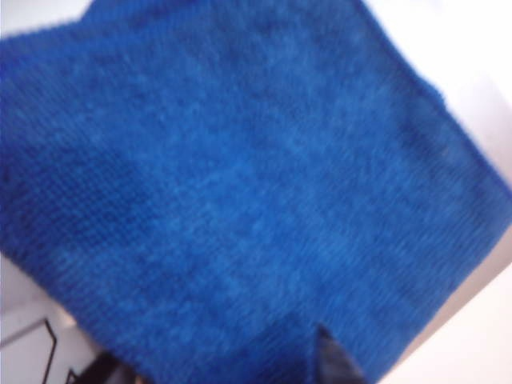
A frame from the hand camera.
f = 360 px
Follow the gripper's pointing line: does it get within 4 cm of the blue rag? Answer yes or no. yes
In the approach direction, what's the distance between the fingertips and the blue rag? About 4.0 cm along the axis.
